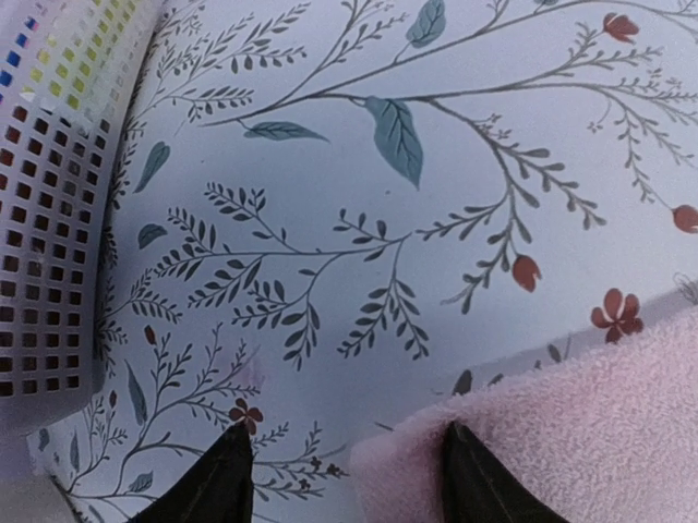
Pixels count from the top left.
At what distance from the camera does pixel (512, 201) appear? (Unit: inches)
Pixel (512, 201) sits 4.0 inches from the camera.
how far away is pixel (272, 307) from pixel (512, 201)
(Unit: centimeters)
The actual distance between pixel (512, 201) and pixel (272, 307) is close to 8.7 centimeters.
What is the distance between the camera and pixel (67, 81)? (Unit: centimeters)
The z-distance from the camera to pixel (67, 81) is 13.3 centimeters.
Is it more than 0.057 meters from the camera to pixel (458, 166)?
Yes
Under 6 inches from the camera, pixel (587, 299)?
Yes
